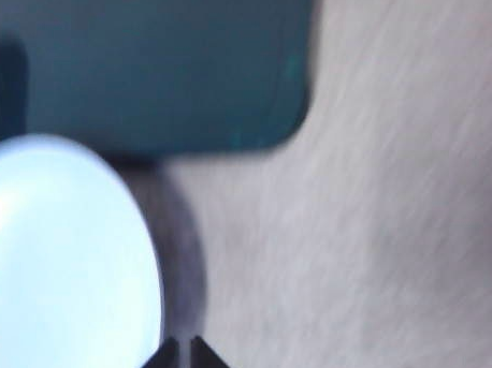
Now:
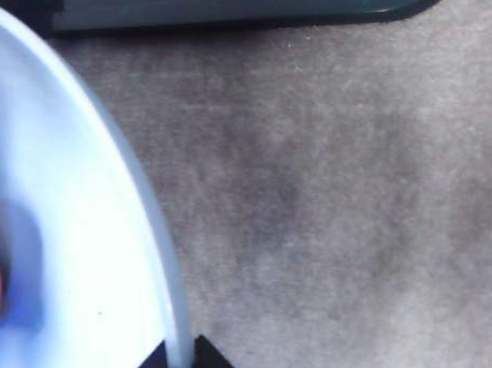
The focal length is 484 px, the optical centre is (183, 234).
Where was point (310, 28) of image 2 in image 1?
[207, 158]
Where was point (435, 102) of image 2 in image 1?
[292, 210]
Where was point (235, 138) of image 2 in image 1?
[158, 239]
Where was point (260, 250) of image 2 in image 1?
[179, 327]
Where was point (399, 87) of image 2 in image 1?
[268, 200]
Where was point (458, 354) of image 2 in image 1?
out of view
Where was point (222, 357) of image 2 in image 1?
on the gripper
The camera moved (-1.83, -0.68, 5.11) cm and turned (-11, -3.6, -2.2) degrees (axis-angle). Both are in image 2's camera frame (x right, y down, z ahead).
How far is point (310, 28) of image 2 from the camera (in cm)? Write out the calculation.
Same point in image 1: (207, 158)
Lens distortion: small
With the camera's turn undone = (207, 158) rotated by (11, 3.6, 2.2) degrees = (245, 60)
Disparity in x = 245 - 310 = -65 px
Pixels from centre = 245 - 183 = 62 px
Depth = (focal length × move right - pixels from centre × move ahead) / disparity = (484 × (-1.83) - 62 × 5.11) / (-65) = (-885.72 - 316.82) / (-65) = -1202.54 / (-65) = 18.5 cm
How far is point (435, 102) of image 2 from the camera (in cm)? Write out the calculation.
Same point in image 1: (292, 210)
Lens distortion: small
With the camera's turn undone = (292, 210) rotated by (11, 3.6, 2.2) degrees = (331, 119)
Disparity in x = 331 - 435 = -104 px
Pixels from centre = 331 - 183 = 148 px
Depth = (focal length × move right - pixels from centre × move ahead) / disparity = (484 × (-1.83) - 148 × 5.11) / (-104) = (-885.72 - 756.28) / (-104) = -1642 / (-104) = 15.8 cm
